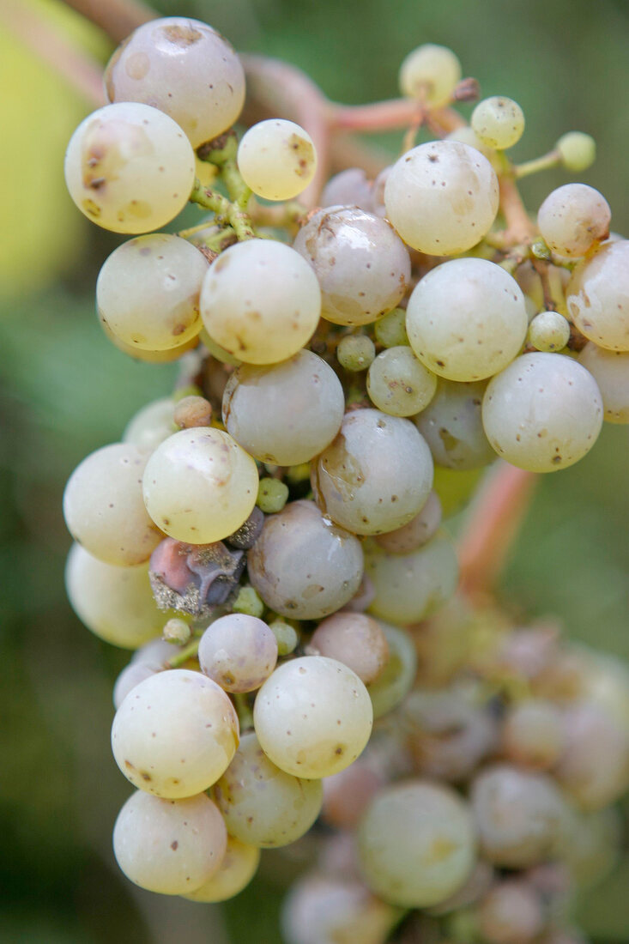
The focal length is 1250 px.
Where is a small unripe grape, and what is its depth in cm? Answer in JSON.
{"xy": [277, 159], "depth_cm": 12.6}
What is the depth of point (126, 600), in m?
0.146
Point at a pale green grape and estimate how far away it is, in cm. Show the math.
Position in the image: (179, 75)
Edge pixels: (119, 46), (242, 105)
Size in pixels = sqrt((242 - 119)^2 + (105 - 46)^2) = 136 px
True size: about 1.4 cm
Distance = focal length * true size / size in pixels = 1250 * 1.4 / 136 = 12.9 cm
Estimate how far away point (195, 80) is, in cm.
13.1
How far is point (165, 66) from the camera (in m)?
0.130
